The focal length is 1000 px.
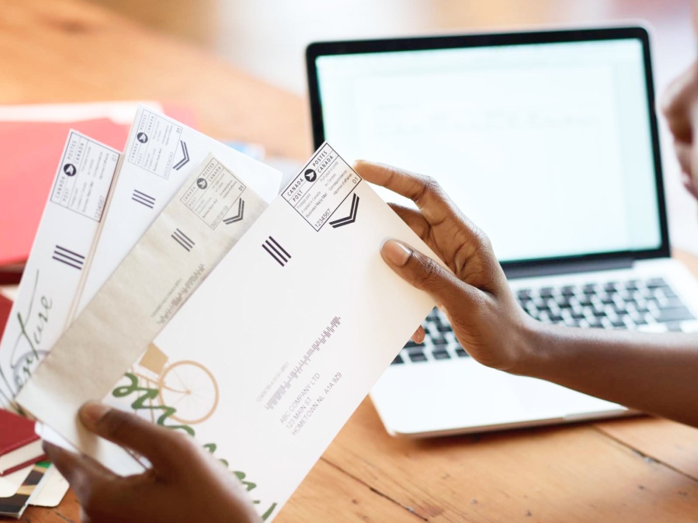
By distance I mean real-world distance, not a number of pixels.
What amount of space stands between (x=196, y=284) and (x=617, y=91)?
1.86 ft

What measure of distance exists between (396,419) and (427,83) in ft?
1.23

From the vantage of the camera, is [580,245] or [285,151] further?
[285,151]

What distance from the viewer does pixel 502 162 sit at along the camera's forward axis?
101 cm

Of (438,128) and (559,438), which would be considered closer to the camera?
(559,438)

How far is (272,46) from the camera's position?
206 centimetres

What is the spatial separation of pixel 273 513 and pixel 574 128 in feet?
1.82

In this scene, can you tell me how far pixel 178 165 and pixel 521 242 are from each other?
0.46 m

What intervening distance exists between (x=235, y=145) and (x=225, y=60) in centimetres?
49

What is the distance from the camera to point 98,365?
0.61m

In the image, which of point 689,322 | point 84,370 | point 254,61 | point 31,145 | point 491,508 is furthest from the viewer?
point 254,61

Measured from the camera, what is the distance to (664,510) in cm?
73

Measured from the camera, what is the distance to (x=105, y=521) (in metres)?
0.61

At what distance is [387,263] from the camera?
2.22ft

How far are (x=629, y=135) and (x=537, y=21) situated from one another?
4.50 ft

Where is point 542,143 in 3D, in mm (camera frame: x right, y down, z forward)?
(199, -122, 1014)

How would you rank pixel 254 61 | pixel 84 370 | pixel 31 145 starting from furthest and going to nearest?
1. pixel 254 61
2. pixel 31 145
3. pixel 84 370

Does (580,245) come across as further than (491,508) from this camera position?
Yes

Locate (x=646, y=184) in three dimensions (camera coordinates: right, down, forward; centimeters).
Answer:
(31, -8, 101)

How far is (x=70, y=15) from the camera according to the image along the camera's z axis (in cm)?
171

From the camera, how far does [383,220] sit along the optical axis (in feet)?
2.22

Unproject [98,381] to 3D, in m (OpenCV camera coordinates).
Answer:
(-0.15, 0.07, 0.61)

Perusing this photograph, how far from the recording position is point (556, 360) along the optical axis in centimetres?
77
